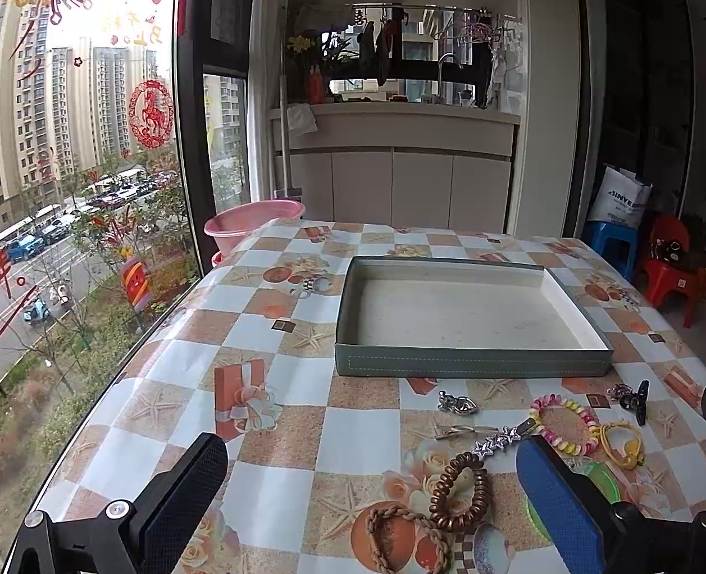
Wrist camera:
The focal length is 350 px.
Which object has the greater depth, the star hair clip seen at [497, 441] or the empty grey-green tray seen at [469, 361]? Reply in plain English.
Between the empty grey-green tray seen at [469, 361] and the star hair clip seen at [497, 441], the one that lies farther from the camera is the empty grey-green tray.
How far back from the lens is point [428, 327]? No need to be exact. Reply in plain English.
The distance between the lens and point [428, 327] is 381mm.
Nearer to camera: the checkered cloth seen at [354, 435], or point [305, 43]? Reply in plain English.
Depth-wise, of the checkered cloth seen at [354, 435] and point [305, 43], the nearer is the checkered cloth seen at [354, 435].
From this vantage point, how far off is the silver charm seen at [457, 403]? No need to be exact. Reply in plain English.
The silver charm seen at [457, 403] appears at a camera distance of 275mm.
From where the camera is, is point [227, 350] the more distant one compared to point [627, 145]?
No
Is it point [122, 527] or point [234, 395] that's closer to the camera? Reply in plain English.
Depth-wise, of point [122, 527] and point [234, 395], the nearer is point [122, 527].
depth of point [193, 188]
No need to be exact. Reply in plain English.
The camera is separated from point [193, 188] by 1230mm.
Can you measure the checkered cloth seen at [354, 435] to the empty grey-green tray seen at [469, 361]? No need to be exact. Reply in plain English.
The checkered cloth seen at [354, 435] and the empty grey-green tray seen at [469, 361] are 125mm apart.
